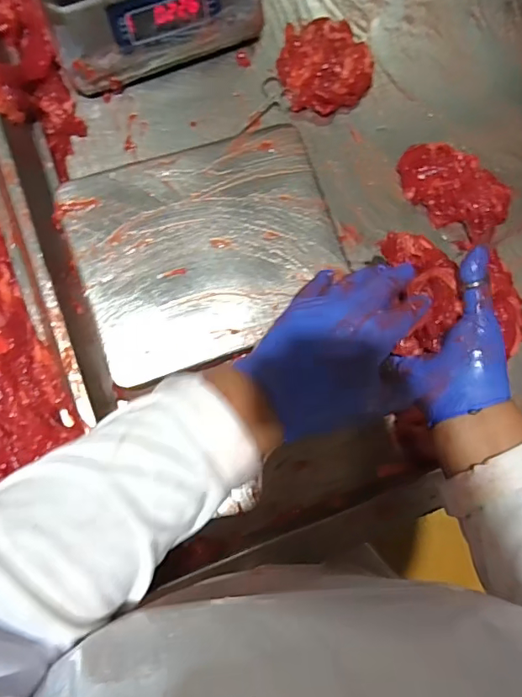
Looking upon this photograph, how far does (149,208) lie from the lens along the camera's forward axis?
1.367ft

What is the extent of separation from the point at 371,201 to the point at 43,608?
518 mm

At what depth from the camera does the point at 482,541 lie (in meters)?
0.35

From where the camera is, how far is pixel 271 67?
58.7cm

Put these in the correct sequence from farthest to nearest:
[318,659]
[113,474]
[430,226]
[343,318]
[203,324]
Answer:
1. [430,226]
2. [203,324]
3. [343,318]
4. [113,474]
5. [318,659]

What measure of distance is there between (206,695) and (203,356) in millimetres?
258

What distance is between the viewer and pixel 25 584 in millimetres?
214

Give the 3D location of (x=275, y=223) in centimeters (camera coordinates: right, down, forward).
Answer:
(1.3, -11.1, 42.5)

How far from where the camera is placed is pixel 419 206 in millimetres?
574

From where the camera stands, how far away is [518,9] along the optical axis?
637 mm

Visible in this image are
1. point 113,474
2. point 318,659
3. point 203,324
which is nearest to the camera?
point 318,659

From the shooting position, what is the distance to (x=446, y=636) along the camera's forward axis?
0.23m

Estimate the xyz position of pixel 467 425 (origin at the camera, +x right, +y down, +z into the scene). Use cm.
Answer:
(16.1, 6.0, 37.5)

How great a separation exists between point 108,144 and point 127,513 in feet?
1.53

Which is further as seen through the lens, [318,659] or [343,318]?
[343,318]

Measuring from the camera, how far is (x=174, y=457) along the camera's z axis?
0.849 feet

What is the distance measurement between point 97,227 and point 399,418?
36.7 cm

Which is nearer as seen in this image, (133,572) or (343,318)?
(133,572)

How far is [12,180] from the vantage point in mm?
468

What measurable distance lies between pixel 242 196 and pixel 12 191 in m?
0.23

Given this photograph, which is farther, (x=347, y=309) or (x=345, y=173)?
(x=345, y=173)

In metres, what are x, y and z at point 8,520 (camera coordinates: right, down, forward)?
(-0.119, 0.081, 0.225)

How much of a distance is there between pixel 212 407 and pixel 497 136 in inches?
21.86
